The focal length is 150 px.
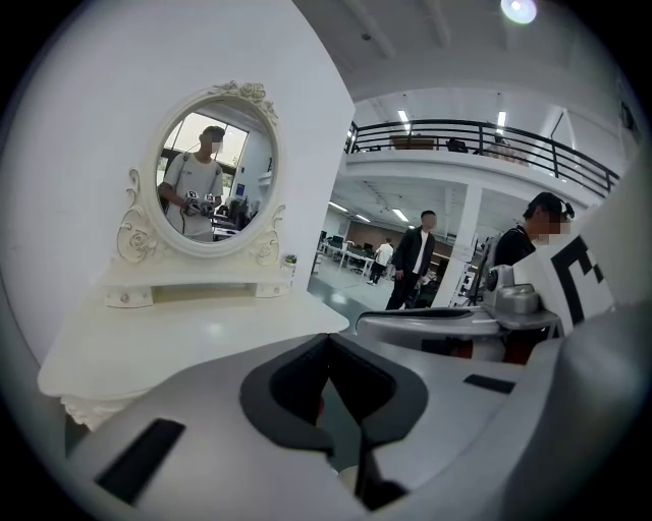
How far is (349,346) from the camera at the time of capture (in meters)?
0.083

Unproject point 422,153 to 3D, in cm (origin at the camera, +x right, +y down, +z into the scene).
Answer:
(154.9, -170.8, 195.3)

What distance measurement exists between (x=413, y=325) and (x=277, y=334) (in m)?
0.456

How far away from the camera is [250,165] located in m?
0.539

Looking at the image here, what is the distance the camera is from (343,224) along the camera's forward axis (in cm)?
528.1

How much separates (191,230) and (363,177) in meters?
3.247

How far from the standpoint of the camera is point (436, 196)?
3012 mm

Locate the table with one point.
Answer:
(184,337)

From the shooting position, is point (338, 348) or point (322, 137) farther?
point (322, 137)

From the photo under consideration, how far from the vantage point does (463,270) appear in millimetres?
1677

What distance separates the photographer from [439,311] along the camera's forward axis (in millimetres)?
92

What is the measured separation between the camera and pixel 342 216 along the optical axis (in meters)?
5.220

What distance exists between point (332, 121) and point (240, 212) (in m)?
0.761

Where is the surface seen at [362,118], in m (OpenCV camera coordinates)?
(0.830, -3.252, 2.774)

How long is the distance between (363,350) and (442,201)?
4392mm

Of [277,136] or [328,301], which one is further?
[328,301]

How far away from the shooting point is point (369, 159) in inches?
105.23

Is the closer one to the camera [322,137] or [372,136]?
[322,137]
